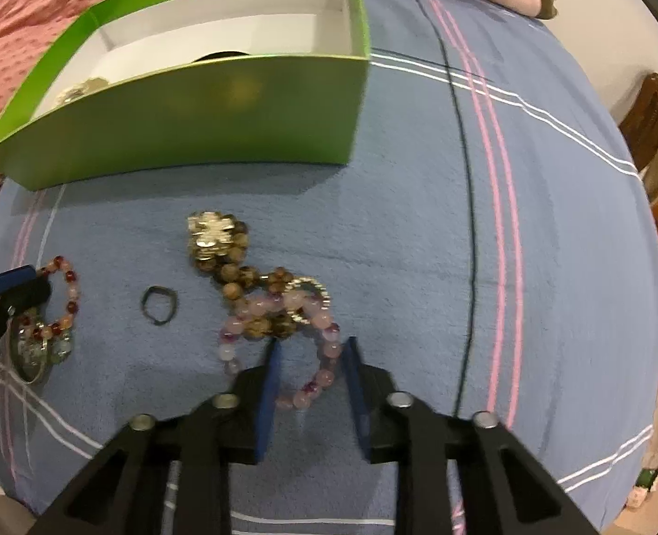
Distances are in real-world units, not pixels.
**Question:** Measure the straight-line distance from the spot at pixel x=166, y=220 to the spot at pixel x=421, y=102. A rough figure will do.
**Answer:** Estimated: 7 inches.

**Question:** quick check: the spot at pixel x=452, y=102 or the spot at pixel x=177, y=385 closer to cam?
**Answer:** The spot at pixel x=177, y=385, it seems.

**Question:** distance from camera to the spot at pixel x=421, y=102? A rough figure will do.
**Answer:** The camera is 7 inches from the spot at pixel x=421, y=102.

**Question:** Depth check: is the spot at pixel x=459, y=120 in front of the spot at pixel x=166, y=220 from the camera's point of view? Yes or no?
**Answer:** no

**Question:** If you stretched a string from the spot at pixel x=177, y=385 straight to the spot at pixel x=459, y=120, how long would it be? A rough figure will do.
**Answer:** That's roughly 9 inches.

